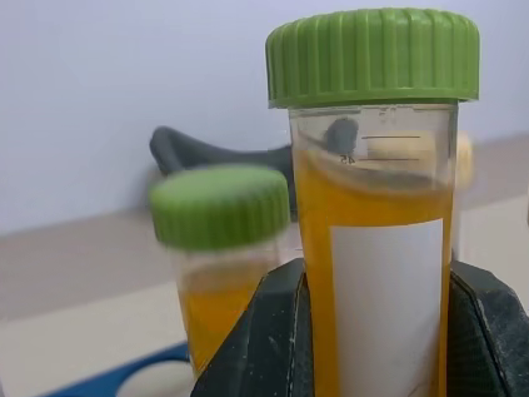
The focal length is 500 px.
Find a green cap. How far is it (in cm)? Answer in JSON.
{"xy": [365, 55], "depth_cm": 6.8}
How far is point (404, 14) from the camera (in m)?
0.07
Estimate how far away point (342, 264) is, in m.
0.08
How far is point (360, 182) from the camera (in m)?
0.07
